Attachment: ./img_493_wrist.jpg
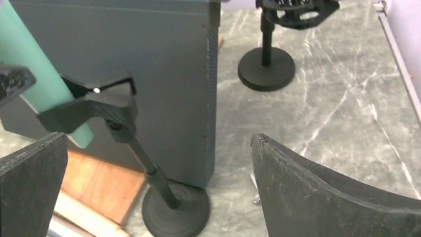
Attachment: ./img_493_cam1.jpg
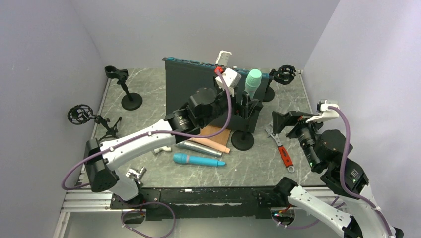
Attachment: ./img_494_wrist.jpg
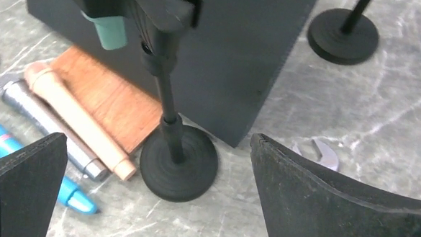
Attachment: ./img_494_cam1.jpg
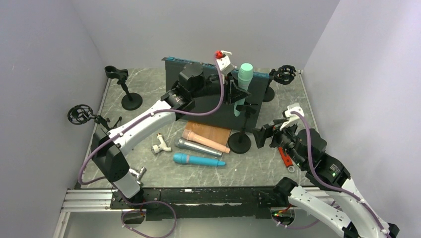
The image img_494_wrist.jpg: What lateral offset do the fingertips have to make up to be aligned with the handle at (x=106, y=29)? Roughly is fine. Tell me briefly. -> 36 millimetres left, approximately.
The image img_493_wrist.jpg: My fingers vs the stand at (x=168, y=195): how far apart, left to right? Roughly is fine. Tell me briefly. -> Looks like 4 millimetres right.
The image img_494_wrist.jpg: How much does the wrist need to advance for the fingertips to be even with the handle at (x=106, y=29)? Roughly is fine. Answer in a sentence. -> It's 89 millimetres.
